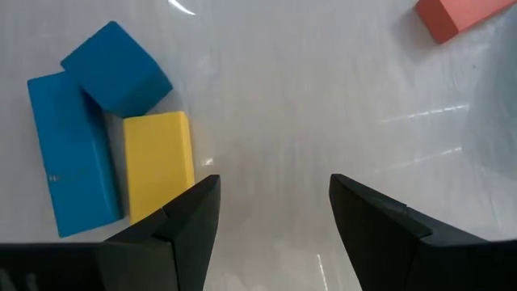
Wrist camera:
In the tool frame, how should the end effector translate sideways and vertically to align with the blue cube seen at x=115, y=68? 2.7in to the left, then 1.9in up.
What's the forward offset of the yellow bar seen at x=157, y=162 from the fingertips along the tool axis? 0.3in.
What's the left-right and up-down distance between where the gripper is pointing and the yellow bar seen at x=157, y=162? 2.1in to the left, then 0.3in up.
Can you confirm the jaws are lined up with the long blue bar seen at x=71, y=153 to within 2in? No.
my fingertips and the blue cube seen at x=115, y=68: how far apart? 3.3in.
